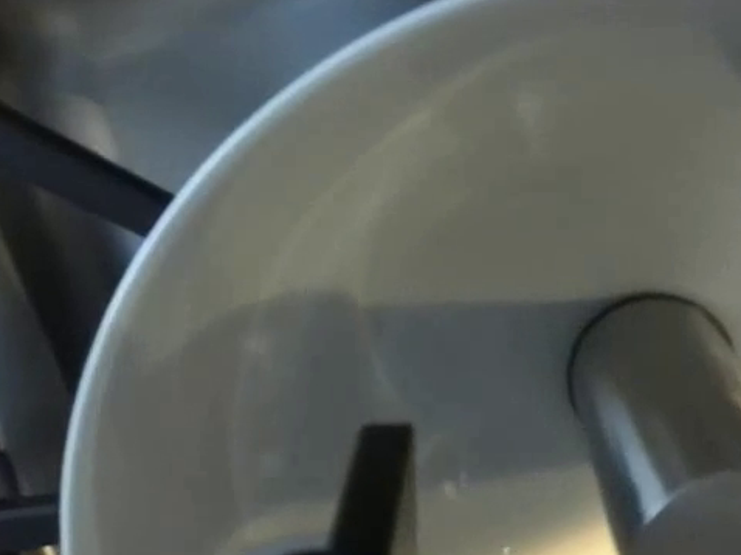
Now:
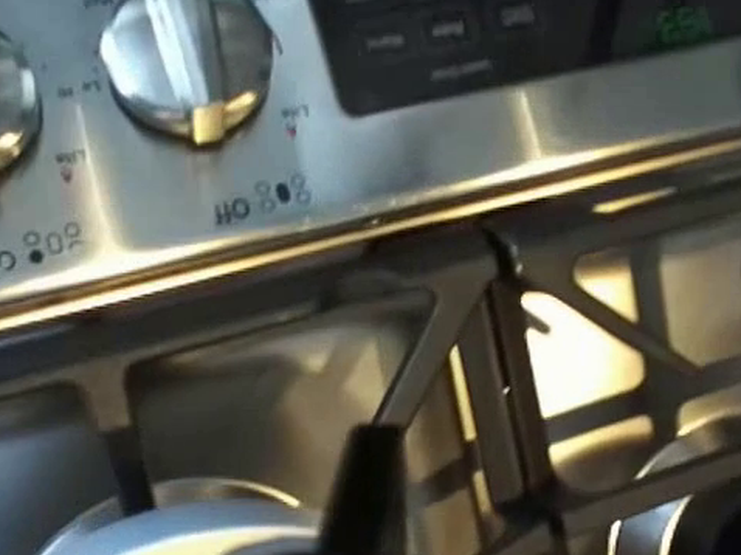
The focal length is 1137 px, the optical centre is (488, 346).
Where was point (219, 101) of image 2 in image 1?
out of view
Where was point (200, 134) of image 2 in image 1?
out of view
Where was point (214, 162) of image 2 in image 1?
out of view
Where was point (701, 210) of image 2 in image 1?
out of view
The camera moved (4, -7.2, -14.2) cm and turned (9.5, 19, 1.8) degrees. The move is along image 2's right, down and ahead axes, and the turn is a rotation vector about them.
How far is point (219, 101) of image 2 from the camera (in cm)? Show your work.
In image 1: out of view, so can't triangulate
Estimated depth ≈ 34.5 cm
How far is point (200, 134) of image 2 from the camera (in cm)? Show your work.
In image 1: out of view, so can't triangulate
Estimated depth ≈ 35.8 cm
